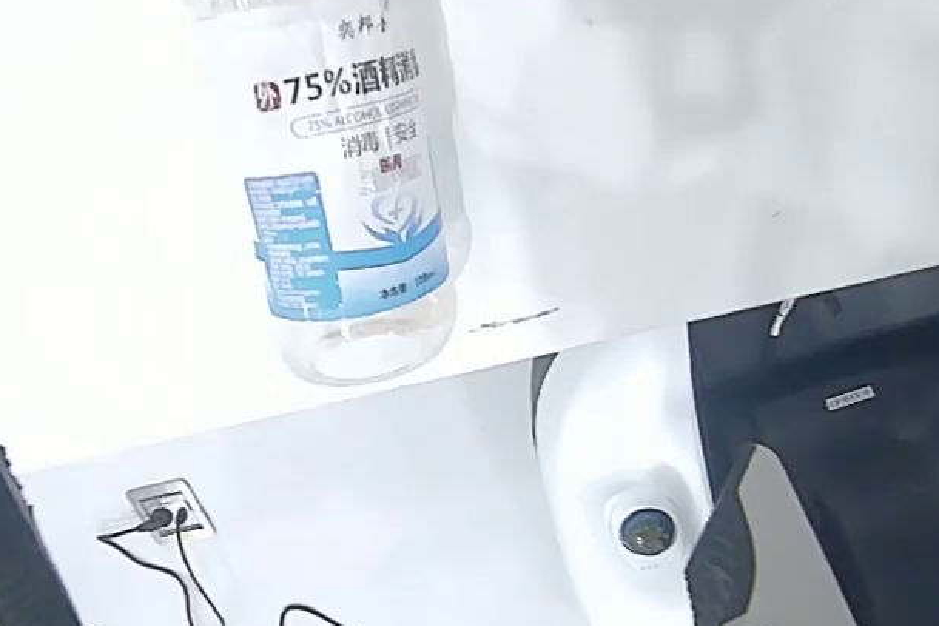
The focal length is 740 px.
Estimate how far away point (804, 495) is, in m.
0.67
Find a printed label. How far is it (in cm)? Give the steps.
Position in the image: (318, 85)
Edges: (301, 3), (376, 313)
Span in the image = sqrt((376 - 301)**2 + (313 - 3)**2) = 319 px
True span ~ 8.9 cm
Depth = focal length * true span / span in the image = 740 * 8.9 / 319 = 20.6 cm
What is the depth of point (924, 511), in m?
0.63
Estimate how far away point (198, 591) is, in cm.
128.8
